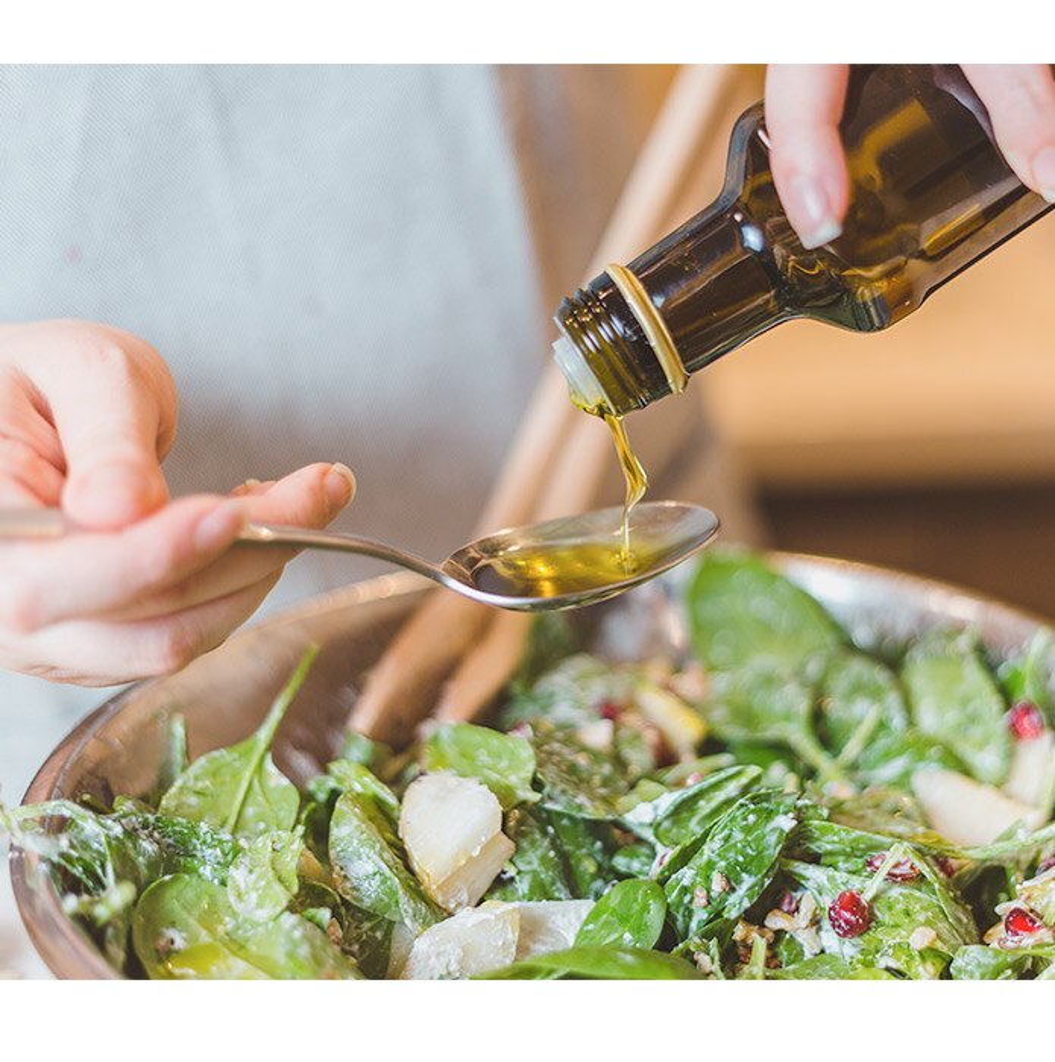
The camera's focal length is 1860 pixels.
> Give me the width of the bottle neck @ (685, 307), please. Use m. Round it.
Approximately 0.03 meters.
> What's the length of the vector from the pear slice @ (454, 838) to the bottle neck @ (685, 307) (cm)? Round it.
Approximately 14 centimeters.
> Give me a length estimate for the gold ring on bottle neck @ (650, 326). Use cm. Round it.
Approximately 3 centimeters.
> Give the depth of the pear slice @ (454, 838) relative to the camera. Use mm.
Approximately 439 millimeters.
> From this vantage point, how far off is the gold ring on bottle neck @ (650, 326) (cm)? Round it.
Approximately 42 centimeters.
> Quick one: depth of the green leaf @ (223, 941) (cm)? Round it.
Approximately 41 centimeters.
